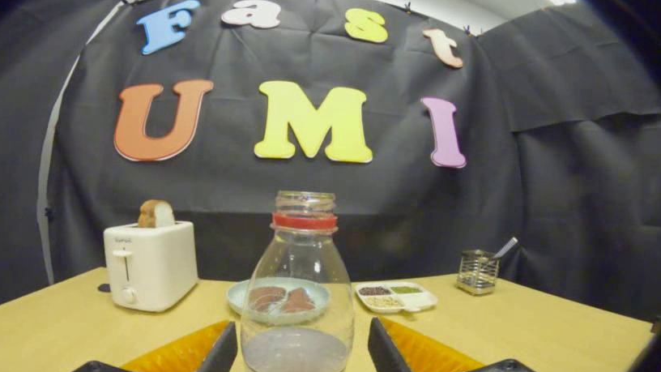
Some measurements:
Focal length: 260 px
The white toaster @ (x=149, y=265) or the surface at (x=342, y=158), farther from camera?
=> The surface at (x=342, y=158)
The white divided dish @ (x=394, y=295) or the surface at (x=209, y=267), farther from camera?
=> The surface at (x=209, y=267)
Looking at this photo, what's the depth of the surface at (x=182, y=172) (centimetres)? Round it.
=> 63 cm
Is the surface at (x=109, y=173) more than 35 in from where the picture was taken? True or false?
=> False
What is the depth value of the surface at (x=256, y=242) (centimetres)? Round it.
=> 66 cm
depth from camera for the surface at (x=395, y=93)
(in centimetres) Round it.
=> 85 cm
